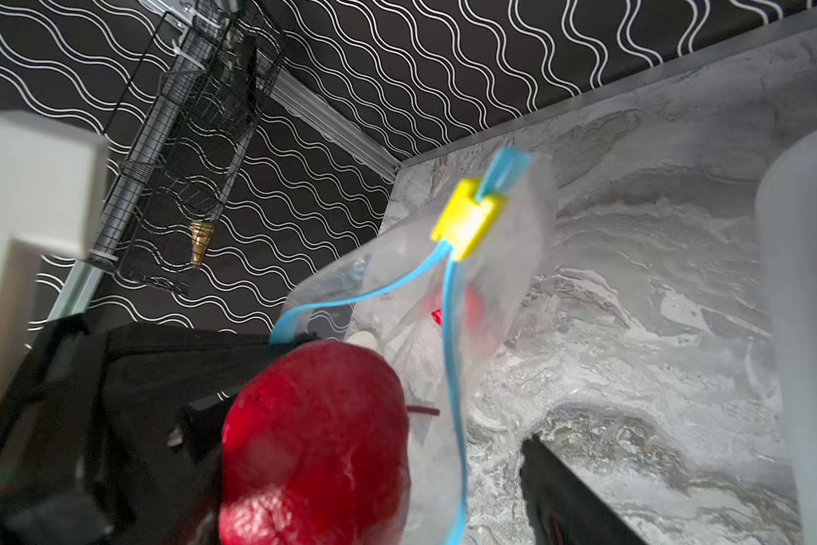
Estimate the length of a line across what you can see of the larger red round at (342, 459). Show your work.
Actual span ≈ 4.8 cm
Edges: (221, 459), (408, 459)
Apparent span = 408 − 221 = 187 px
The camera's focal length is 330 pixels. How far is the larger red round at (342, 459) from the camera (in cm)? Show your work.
Distance = focal length × actual span ÷ apparent span = 330 × 4.8 ÷ 187 = 8.5 cm
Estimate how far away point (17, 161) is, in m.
0.075
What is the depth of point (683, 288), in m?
0.261
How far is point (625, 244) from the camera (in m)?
0.304
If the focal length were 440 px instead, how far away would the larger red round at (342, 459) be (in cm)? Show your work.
Distance = focal length × actual span ÷ apparent span = 440 × 4.8 ÷ 187 = 11.3 cm
